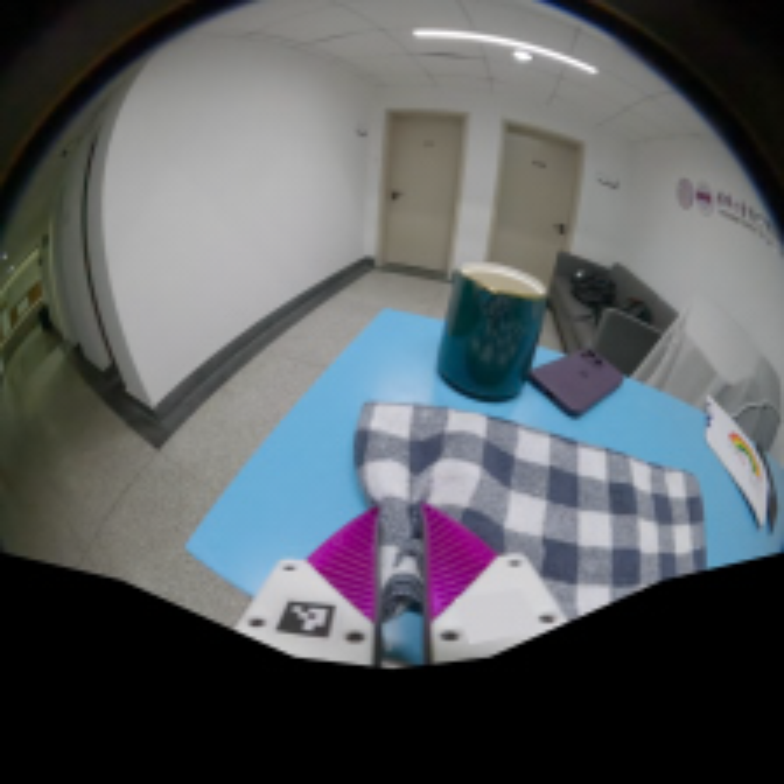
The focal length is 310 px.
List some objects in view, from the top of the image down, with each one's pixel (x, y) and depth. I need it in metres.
beige door: [425, 152], 2.763 m
beige door: [537, 194], 2.681 m
black bag: [593, 288], 2.188 m
dark green mug: [495, 313], 0.257 m
gray sofa: [621, 341], 1.391 m
purple smartphone: [579, 379], 0.337 m

